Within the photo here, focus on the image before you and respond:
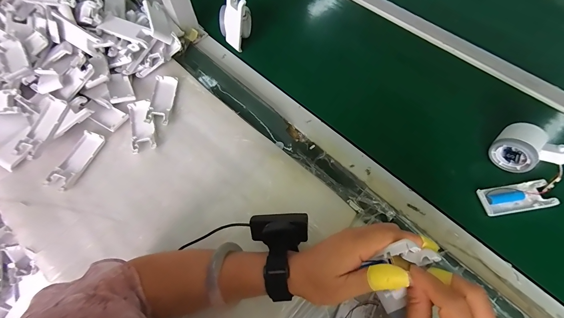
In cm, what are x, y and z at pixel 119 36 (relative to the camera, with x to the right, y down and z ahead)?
(-29.7, -22.4, 49.8)

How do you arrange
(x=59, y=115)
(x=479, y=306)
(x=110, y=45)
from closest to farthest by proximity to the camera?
(x=479, y=306)
(x=59, y=115)
(x=110, y=45)

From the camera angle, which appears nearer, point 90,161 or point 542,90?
point 90,161

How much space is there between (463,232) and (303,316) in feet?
0.808

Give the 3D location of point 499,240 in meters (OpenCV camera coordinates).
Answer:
(0.481, 0.180, 0.606)

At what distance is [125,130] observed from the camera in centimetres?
46.9

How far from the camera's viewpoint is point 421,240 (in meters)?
0.256

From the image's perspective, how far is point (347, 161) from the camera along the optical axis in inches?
17.34

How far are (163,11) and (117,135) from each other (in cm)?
28.0

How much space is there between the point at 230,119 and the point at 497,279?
45.4 cm

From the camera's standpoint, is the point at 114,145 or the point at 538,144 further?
the point at 114,145

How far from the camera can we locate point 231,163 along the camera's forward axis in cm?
43.3

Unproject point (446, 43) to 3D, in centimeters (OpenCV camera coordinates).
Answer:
(33.7, -23.7, 56.0)

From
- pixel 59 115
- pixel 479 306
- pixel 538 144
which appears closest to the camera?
pixel 479 306

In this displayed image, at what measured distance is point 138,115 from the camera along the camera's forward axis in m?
0.476

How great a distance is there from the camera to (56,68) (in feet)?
1.527

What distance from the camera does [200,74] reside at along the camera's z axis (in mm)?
539

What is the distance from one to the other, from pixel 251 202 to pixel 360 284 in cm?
20.3

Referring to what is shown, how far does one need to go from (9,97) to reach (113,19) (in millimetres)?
213

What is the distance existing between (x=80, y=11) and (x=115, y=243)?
409 mm

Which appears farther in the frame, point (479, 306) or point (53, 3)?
point (53, 3)

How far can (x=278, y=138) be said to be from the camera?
0.458 meters

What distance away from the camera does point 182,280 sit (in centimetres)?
29.8
